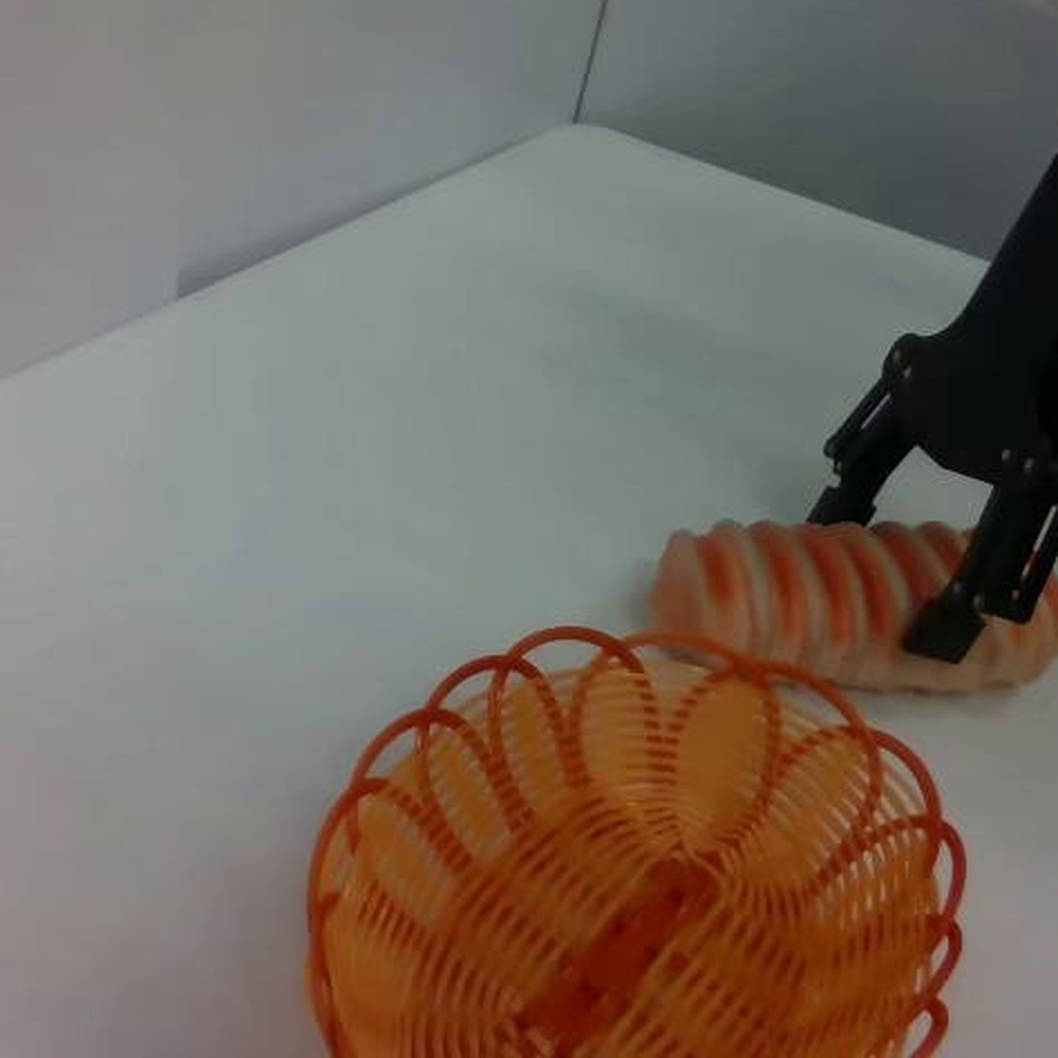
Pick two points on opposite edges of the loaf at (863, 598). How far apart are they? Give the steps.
True size ~ 5.3 cm
Edge pixels: (863, 529), (863, 690)
Size in the image = 690 - 529 = 161 px
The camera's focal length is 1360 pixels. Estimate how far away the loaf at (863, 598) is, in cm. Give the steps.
Distance from the camera = focal length * true size / size in the image = 1360 * 5.3 / 161 = 44.8 cm
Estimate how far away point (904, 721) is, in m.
0.450
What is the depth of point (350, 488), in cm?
51.4
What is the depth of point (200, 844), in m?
0.373
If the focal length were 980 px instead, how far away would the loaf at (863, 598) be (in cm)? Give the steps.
Distance from the camera = focal length * true size / size in the image = 980 * 5.3 / 161 = 32.3 cm
